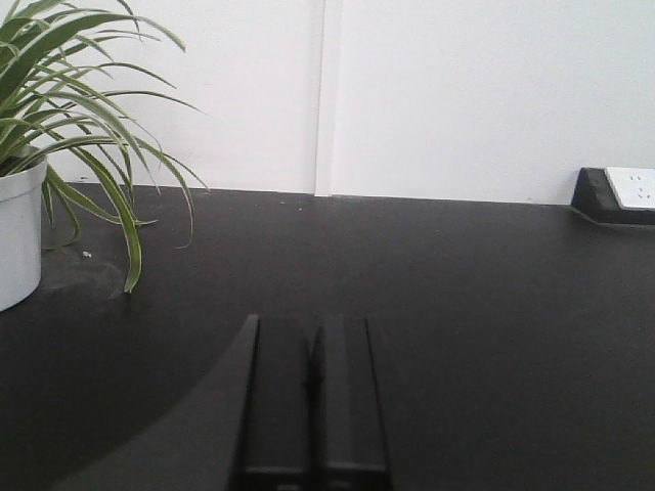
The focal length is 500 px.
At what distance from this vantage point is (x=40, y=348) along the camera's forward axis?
0.419 meters

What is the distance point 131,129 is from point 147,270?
33.9cm

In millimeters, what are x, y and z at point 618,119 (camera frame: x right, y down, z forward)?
(493, -169, 828)

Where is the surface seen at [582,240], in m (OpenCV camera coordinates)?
(0.373, 0.025, 0.710)

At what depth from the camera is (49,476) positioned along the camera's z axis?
302mm

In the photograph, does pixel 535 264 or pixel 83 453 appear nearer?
pixel 83 453

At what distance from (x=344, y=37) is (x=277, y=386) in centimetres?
75.5

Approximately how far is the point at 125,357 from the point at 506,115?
0.679m

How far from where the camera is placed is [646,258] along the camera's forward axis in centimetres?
66.3

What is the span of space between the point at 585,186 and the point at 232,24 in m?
0.620

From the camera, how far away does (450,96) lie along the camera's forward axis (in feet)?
2.656

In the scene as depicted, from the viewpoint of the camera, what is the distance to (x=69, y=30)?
351mm

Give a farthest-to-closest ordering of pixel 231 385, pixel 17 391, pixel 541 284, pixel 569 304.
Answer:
pixel 541 284
pixel 569 304
pixel 17 391
pixel 231 385

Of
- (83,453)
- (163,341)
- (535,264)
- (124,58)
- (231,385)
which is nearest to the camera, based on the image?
(231,385)

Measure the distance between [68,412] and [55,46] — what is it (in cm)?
26.3

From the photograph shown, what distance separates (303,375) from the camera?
94 millimetres

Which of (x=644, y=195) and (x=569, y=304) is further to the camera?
(x=644, y=195)

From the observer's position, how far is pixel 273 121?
2.681ft

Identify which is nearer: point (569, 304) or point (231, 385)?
point (231, 385)

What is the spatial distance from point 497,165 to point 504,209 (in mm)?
77

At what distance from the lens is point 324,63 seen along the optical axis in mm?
783

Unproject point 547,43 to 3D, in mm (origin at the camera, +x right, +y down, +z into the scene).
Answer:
(356, -277, 784)

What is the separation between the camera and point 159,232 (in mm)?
664
